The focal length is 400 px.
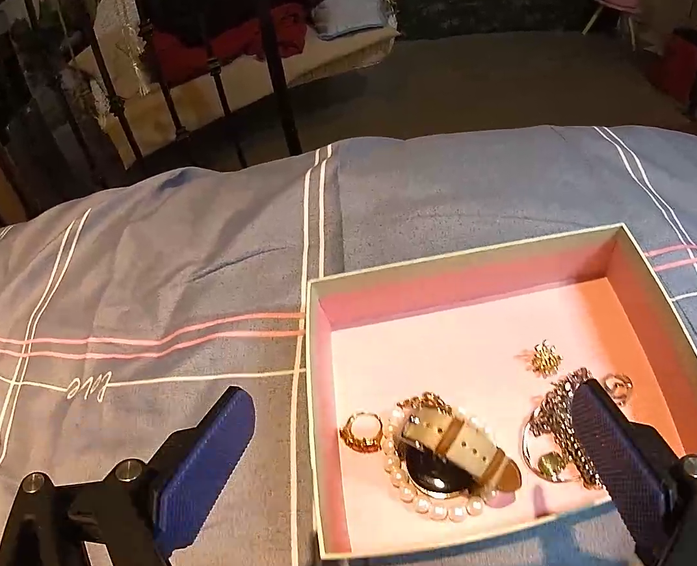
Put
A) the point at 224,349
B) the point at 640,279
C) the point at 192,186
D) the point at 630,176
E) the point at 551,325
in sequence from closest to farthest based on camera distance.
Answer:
the point at 640,279 → the point at 551,325 → the point at 224,349 → the point at 630,176 → the point at 192,186

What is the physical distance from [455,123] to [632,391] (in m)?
1.348

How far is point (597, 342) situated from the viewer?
0.211 m

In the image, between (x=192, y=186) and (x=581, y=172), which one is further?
(x=192, y=186)

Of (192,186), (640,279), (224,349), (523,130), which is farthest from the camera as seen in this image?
(192,186)

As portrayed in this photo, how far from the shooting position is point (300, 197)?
34.2cm

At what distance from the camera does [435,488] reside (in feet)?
0.595

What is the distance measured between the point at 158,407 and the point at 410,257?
0.211 m

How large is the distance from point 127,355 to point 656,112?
6.477 ft

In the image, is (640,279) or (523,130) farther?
(523,130)

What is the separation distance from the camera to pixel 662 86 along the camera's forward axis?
4.494ft

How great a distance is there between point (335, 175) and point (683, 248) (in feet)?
1.015

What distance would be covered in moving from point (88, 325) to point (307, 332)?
9.53 inches

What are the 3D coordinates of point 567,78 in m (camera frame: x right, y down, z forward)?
(1.014, -0.988, 1.517)

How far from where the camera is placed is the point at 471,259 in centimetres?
22.0

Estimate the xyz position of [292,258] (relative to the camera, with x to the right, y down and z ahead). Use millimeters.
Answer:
(-45, -19, 314)

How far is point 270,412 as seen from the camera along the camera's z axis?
23.6cm

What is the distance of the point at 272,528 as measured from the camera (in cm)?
18.8

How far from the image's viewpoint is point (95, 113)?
3.548ft

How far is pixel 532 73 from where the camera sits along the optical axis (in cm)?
156.8

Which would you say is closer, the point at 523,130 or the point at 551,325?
the point at 551,325

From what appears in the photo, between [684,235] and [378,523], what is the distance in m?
0.323

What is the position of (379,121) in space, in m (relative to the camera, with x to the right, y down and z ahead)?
(0.103, -0.612, 1.427)
